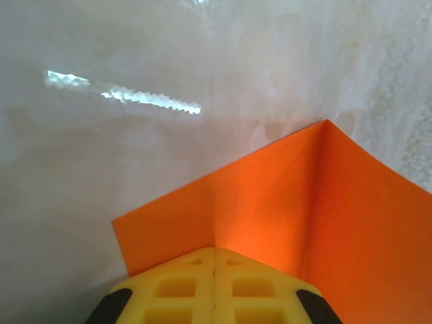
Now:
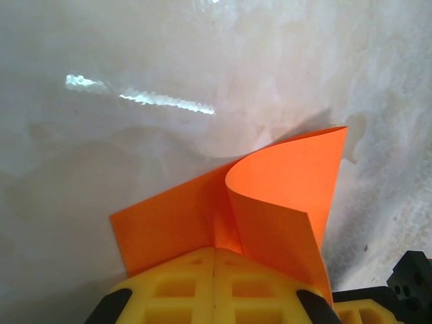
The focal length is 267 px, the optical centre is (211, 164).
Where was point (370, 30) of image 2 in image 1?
[361, 27]
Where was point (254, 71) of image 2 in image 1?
[250, 63]
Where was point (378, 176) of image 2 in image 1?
hidden
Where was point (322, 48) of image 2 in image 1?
[317, 42]
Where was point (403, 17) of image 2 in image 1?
[392, 17]
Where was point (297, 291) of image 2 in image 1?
on the gripper
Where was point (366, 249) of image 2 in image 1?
hidden
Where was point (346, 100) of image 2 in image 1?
[338, 97]
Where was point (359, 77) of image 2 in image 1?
[350, 75]
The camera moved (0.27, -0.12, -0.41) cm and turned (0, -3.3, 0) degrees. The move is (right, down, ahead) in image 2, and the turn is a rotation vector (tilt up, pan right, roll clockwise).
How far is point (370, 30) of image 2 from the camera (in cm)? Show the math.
In image 1: (361, 27)
Lens distortion: small
Corrected for the turn = (361, 27) rotated by (0, 3.3, 0) degrees = (382, 22)
Parallax in x = 382 − 370 = 12 px
Pixels from centre = 382 − 211 = 171 px
Depth = (focal length × move right − pixels from centre × move ahead) ÷ parallax = (267 × 0.27 − 171 × (-0.41)) ÷ 12 = (72.09 − (-70.11)) ÷ 12 = 142.2 ÷ 12 = 11.8 cm
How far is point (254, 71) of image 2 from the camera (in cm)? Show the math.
In image 1: (250, 63)
Lens distortion: small
Corrected for the turn = (250, 63) rotated by (0, 3.3, 0) degrees = (266, 62)
Parallax in x = 266 − 254 = 12 px
Pixels from centre = 266 − 211 = 55 px
Depth = (focal length × move right − pixels from centre × move ahead) ÷ parallax = (267 × 0.27 − 55 × (-0.41)) ÷ 12 = (72.09 − (-22.55)) ÷ 12 = 94.64 ÷ 12 = 7.9 cm
